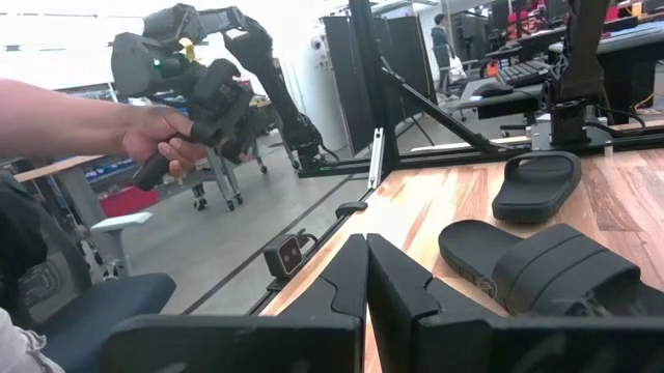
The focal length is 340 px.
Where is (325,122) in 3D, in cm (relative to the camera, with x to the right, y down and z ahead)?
(-9.8, -83.2, 428.6)

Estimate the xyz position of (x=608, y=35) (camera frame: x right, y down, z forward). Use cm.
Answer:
(81.2, -45.0, 98.1)

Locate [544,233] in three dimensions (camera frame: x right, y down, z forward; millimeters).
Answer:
(200, 43, 316)

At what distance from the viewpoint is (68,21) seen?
349.8 centimetres

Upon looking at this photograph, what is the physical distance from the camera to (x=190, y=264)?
2730mm

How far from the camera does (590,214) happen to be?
1.441ft

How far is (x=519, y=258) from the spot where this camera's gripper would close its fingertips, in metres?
0.253

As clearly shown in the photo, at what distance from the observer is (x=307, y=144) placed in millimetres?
934

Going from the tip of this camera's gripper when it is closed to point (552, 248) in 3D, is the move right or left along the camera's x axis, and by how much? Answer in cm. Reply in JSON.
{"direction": "right", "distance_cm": 18.7}

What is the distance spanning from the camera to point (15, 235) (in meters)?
0.847

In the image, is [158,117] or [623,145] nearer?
[158,117]

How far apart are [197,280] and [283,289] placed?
88.87 inches

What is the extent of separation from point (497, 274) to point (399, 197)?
353 millimetres

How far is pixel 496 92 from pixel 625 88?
328mm

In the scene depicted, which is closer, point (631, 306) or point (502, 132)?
point (631, 306)

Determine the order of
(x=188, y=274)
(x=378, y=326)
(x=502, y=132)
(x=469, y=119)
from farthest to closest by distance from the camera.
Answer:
(x=188, y=274) > (x=469, y=119) > (x=502, y=132) > (x=378, y=326)

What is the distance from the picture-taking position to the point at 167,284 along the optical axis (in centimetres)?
109.6

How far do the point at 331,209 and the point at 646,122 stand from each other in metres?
2.563

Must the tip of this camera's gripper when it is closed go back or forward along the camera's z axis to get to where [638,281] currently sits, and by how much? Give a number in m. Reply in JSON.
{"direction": "forward", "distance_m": 0.163}

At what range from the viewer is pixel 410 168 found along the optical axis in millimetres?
809

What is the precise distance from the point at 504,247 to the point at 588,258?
0.093 metres

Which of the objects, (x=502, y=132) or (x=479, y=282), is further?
(x=502, y=132)

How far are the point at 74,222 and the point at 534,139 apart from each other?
3442 mm

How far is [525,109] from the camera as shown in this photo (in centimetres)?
97.8

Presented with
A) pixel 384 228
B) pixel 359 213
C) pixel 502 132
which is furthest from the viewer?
pixel 502 132

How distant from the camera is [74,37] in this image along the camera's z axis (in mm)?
3529

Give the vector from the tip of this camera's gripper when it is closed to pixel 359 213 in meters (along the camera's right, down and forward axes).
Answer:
(0.039, 0.030, 0.523)
